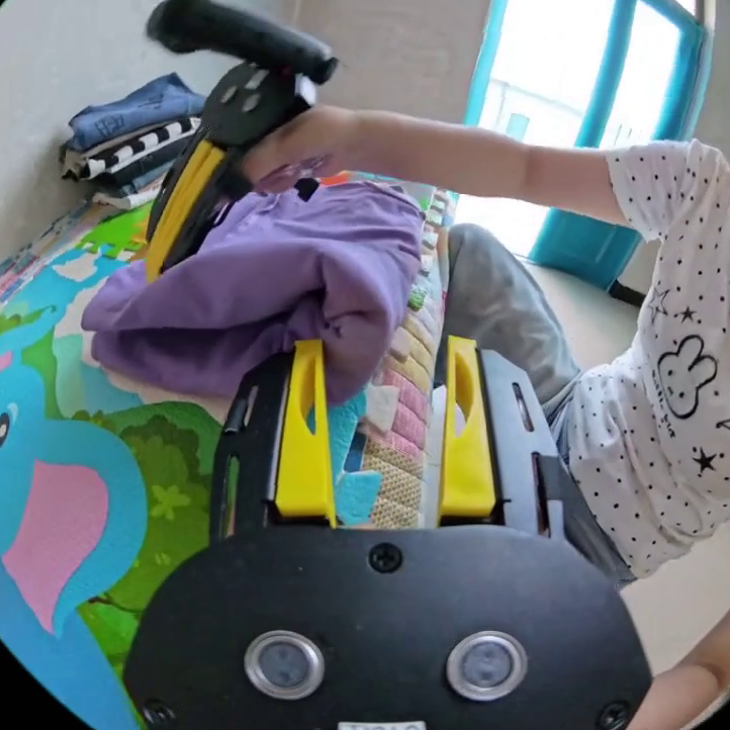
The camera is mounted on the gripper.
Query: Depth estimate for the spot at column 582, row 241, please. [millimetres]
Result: 1728 mm.
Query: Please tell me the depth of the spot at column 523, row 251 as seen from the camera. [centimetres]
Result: 206.9 cm.
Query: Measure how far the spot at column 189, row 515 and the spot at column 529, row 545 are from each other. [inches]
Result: 8.8 in.
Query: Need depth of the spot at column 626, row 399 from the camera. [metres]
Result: 0.315 m.
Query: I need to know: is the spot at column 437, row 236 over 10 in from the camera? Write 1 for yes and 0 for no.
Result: 1
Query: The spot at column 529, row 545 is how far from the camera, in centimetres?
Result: 4.7 cm.
